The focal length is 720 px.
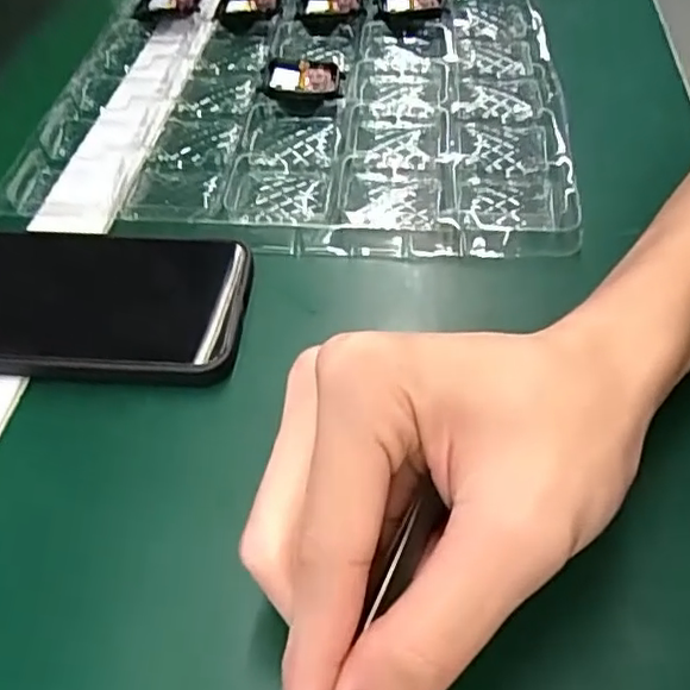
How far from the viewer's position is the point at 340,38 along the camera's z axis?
471 mm

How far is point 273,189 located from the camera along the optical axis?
363 millimetres

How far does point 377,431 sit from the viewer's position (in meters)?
0.18

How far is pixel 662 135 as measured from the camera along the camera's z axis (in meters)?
0.67

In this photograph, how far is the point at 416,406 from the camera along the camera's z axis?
0.18m

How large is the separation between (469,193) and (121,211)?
170 mm

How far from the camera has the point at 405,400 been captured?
178mm

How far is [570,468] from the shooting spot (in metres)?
0.18

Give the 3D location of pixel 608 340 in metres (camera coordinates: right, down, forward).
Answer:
(0.077, -0.001, 0.213)

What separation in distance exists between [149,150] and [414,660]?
306 millimetres

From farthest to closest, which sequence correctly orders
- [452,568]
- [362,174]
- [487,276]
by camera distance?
[362,174] > [487,276] > [452,568]

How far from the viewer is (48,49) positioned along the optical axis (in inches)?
45.44

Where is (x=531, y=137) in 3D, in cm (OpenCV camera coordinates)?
(10.0, -11.2, 39.0)

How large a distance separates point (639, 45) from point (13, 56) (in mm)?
910

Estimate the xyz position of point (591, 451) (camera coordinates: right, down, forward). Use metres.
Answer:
(0.063, 0.027, 0.187)

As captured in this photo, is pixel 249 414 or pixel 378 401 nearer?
pixel 378 401

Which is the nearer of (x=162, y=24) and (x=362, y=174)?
(x=362, y=174)

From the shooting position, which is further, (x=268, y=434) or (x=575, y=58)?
(x=575, y=58)

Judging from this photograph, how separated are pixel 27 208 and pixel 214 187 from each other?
92 mm

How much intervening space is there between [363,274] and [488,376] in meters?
0.15

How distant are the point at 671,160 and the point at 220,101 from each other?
47.1 cm

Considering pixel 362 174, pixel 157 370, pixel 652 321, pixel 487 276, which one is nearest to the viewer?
pixel 652 321

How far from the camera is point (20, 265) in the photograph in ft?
1.03
